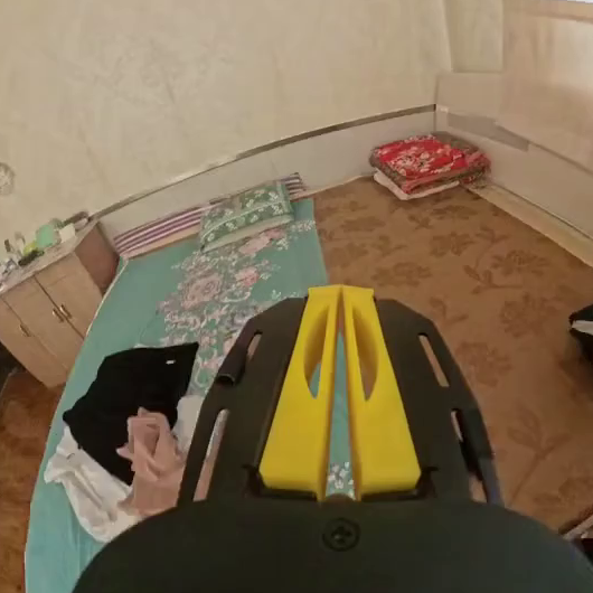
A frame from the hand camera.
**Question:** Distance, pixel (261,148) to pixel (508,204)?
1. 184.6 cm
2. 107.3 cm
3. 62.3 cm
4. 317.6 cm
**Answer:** 1

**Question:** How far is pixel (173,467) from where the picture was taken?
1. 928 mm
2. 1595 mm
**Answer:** 1

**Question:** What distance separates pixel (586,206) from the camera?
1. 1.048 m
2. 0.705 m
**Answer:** 1

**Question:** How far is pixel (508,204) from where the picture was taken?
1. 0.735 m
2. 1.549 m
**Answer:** 2

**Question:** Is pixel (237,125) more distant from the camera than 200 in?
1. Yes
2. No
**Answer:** 2

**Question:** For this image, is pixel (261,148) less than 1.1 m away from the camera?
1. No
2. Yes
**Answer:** 1

